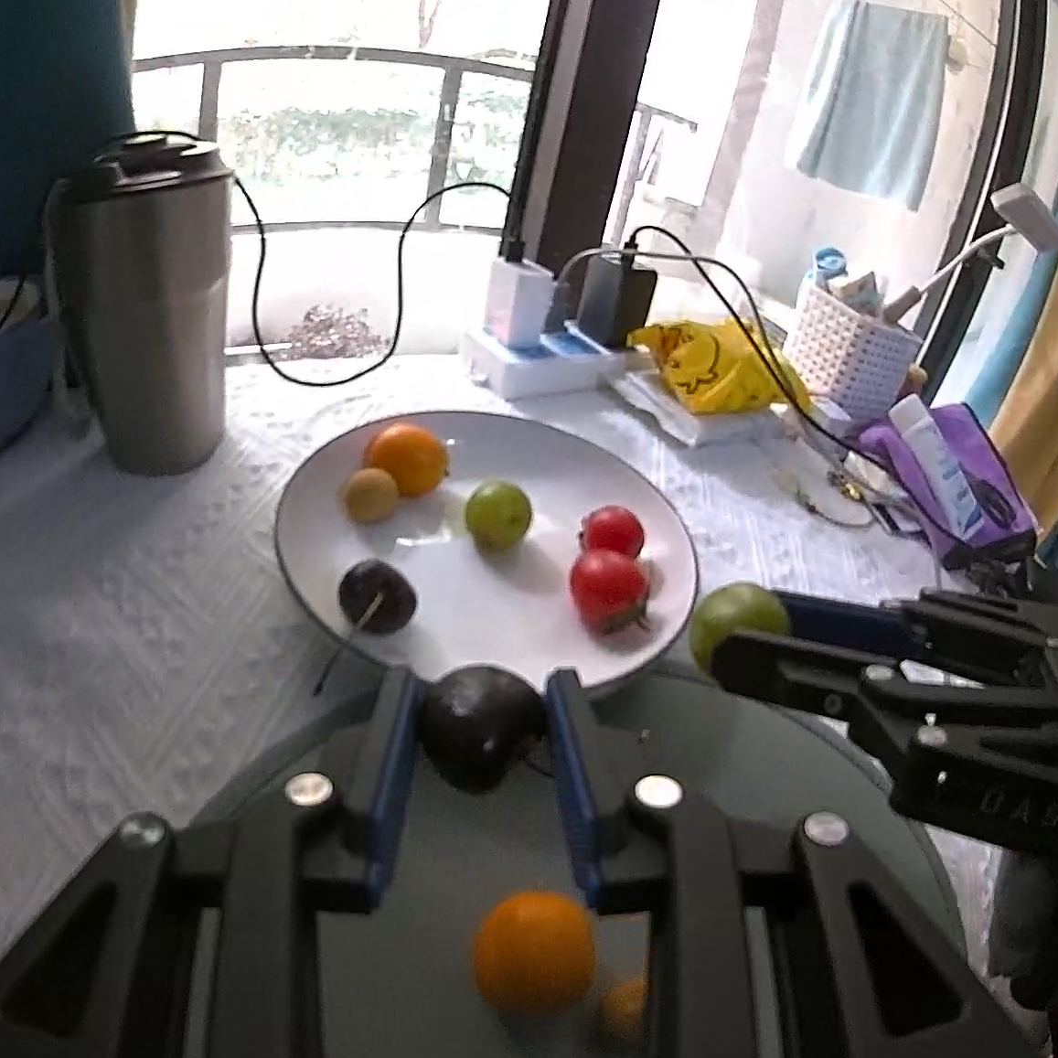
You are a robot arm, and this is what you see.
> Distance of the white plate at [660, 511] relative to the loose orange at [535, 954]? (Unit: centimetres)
20cm.
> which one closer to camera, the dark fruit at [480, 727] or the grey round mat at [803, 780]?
The dark fruit.
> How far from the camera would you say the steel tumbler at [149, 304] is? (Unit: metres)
0.20m.
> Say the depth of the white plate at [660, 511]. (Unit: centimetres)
25cm.
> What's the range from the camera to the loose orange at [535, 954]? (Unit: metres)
0.11m.
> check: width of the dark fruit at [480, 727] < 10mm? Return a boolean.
False
